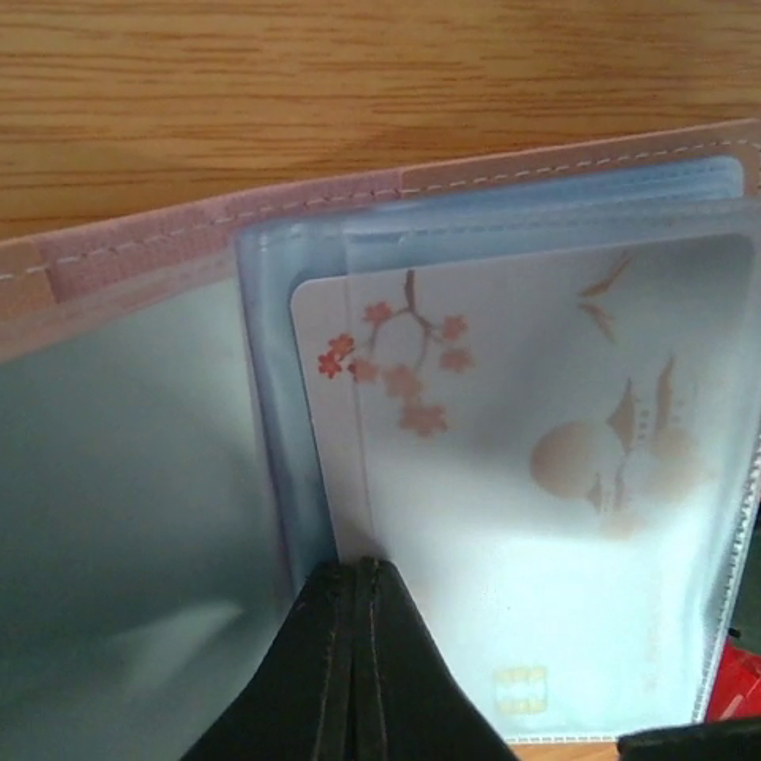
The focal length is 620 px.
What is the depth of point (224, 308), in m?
0.076
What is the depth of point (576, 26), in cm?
7.8
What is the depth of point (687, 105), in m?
0.086
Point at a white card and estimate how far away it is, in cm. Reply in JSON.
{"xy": [525, 413], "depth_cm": 8.1}
